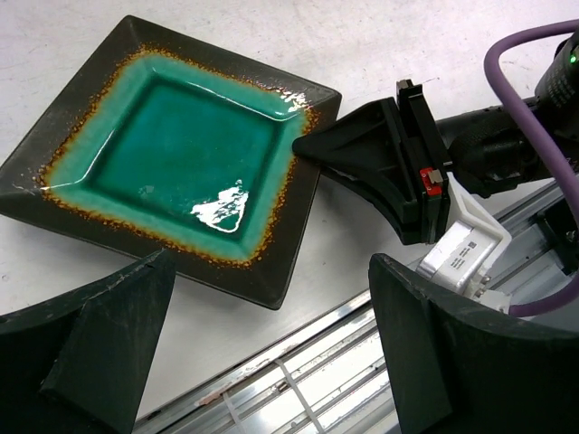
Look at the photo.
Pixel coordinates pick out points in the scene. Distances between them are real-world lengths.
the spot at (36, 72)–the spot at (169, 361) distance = 10.4 inches
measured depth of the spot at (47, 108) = 10.7 inches
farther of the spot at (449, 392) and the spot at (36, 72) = the spot at (36, 72)
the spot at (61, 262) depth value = 10.5 inches
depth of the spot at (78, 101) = 10.9 inches
